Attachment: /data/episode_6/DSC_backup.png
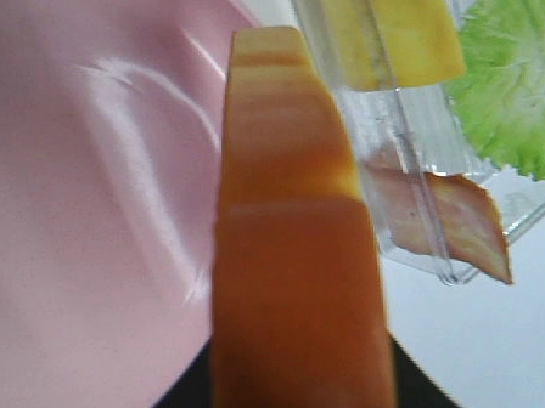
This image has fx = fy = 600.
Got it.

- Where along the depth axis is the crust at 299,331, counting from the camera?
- 6.6 cm
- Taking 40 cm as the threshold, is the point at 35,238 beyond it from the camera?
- no
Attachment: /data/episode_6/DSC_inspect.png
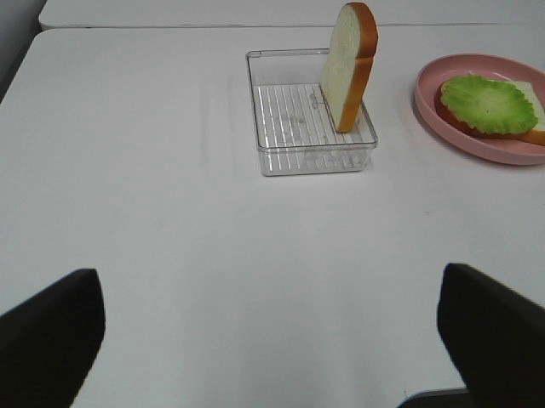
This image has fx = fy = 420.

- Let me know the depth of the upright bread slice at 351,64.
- 47.1 cm
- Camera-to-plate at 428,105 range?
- 56.2 cm
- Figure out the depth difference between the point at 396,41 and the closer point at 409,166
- 18.6 cm
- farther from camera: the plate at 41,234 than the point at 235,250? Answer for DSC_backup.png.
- yes
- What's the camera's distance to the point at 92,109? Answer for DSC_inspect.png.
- 54.8 cm
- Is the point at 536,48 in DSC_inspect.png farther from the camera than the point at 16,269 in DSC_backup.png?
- yes
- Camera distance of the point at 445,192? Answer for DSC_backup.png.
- 24.4 cm
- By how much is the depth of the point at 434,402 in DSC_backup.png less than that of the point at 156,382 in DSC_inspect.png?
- 24.9 cm
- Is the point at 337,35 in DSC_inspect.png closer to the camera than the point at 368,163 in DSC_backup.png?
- no
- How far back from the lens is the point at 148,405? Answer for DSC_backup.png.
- 23.8 cm
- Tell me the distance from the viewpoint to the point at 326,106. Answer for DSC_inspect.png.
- 57.0 cm
